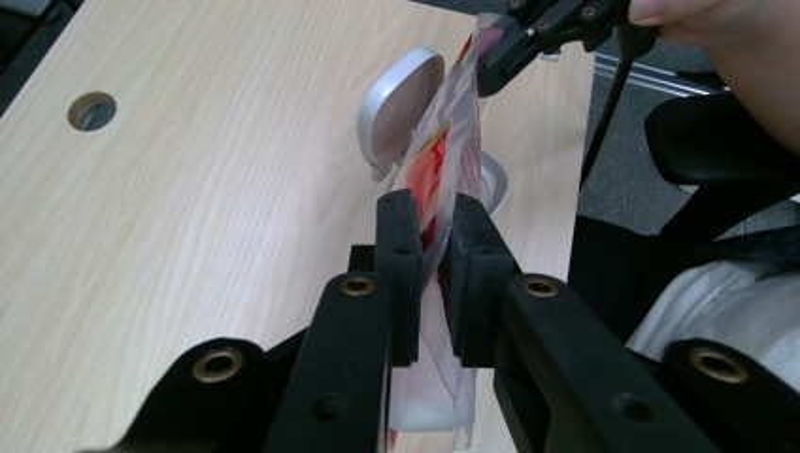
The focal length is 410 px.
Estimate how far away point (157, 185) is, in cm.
40.5
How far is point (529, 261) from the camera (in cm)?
39.2
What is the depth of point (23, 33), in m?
1.205
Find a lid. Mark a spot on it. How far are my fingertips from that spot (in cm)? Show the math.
Where the fingertips would meet: pixel (434, 253), depth ≈ 11.4 cm
Lid: pixel (399, 99), depth ≈ 25.3 cm
Forward = object depth − fingertip depth = 25.3 − 11.4 = 13.9 cm
Right of the fingertips ≈ -1.0 cm
Down from the fingertips ≈ -8.6 cm
Distance = √(forward² + right² + down²) = √(13.9² + (-1.0)² + (-8.6)²) = 16.4 cm
